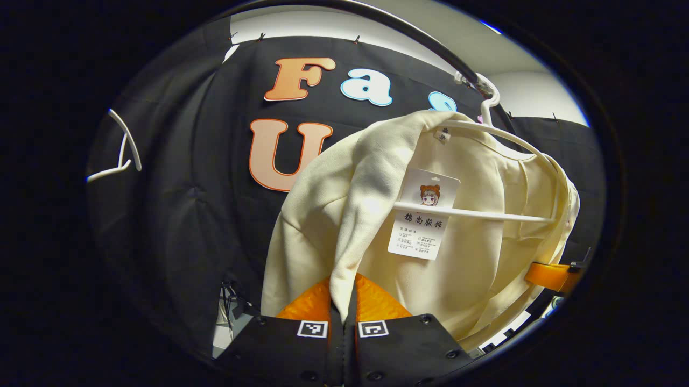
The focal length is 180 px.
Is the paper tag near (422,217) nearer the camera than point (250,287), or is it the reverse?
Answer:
The paper tag near (422,217).
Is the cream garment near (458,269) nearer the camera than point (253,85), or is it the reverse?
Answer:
The cream garment near (458,269).
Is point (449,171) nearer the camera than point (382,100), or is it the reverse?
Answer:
Point (449,171).
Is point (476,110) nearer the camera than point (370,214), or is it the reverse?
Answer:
Point (370,214).
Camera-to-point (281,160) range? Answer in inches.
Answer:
25.8 in.
